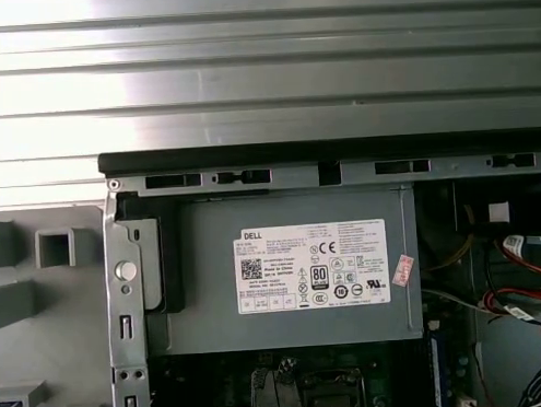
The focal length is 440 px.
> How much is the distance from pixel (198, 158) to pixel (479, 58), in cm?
31 cm
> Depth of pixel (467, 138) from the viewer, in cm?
22 cm
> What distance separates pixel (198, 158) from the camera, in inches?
8 in
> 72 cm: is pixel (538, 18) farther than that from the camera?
No
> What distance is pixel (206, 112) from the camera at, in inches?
15 in
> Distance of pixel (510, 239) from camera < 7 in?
No
